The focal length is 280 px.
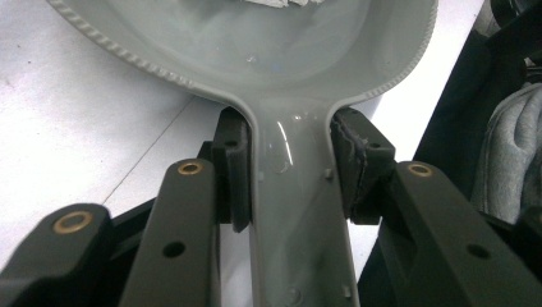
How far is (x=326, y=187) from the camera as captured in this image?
0.088 metres

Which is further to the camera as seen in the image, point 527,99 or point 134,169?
point 527,99

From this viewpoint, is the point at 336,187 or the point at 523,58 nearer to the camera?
the point at 336,187

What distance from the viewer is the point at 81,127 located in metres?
0.100

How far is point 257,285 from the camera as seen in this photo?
78 mm

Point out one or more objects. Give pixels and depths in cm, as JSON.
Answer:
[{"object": "dustpan", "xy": [301, 218], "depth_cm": 8.4}]

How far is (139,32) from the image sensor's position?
102mm

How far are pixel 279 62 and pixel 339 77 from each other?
1.06 inches

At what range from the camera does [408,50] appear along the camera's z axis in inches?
4.40

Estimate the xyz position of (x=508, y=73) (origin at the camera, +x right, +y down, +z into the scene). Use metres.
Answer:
(0.280, -0.095, 0.325)

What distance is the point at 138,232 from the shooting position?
7.0 centimetres

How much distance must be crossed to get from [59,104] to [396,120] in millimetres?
154

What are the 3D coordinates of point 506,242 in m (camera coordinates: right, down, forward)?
(0.057, 0.021, 0.067)

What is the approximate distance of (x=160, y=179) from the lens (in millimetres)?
106

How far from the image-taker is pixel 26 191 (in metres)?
0.091

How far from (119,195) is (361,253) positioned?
0.105m

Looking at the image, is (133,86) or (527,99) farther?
(527,99)

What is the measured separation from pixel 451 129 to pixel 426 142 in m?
0.028
